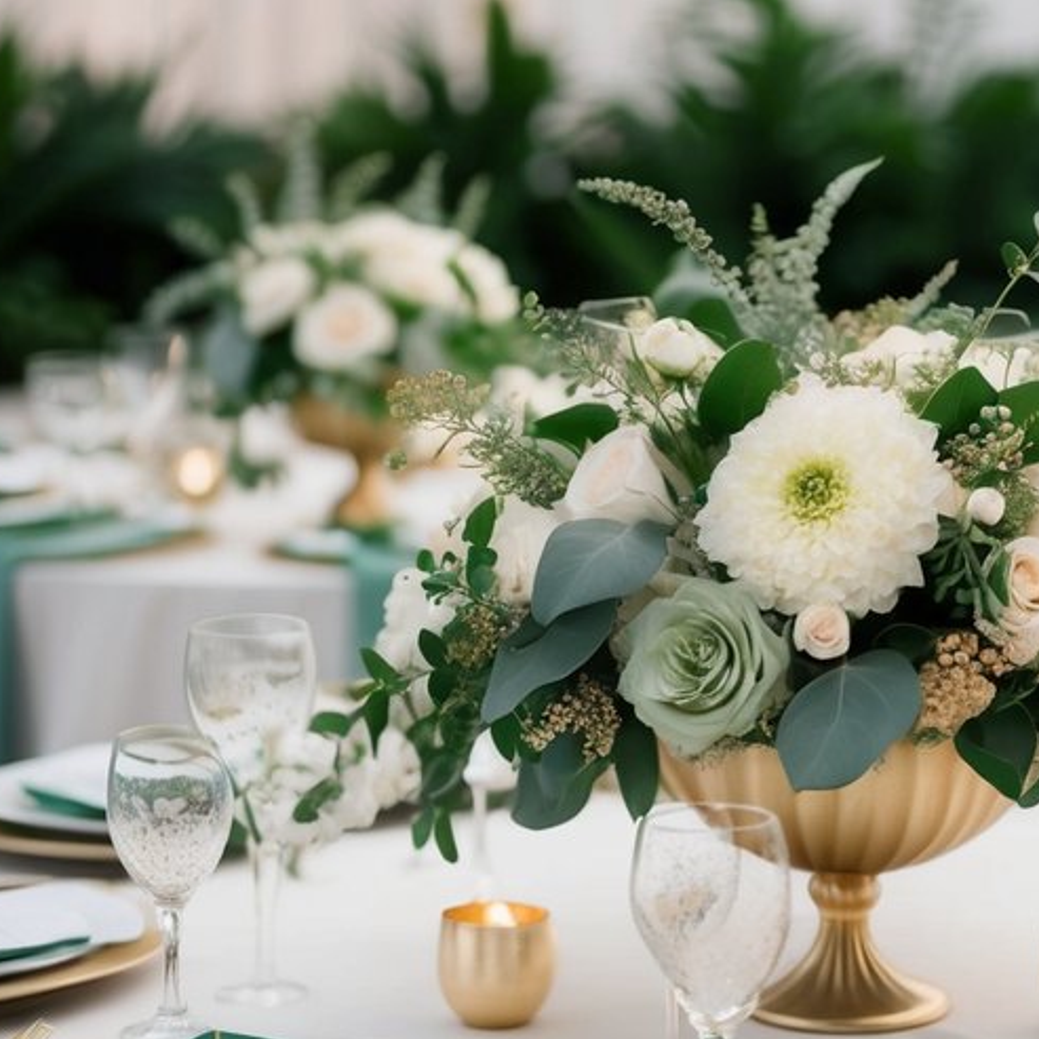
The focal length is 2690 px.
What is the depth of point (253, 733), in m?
1.803
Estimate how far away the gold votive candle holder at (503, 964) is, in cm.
171.1
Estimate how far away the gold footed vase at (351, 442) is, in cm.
341.0
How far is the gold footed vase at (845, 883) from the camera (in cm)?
171.0
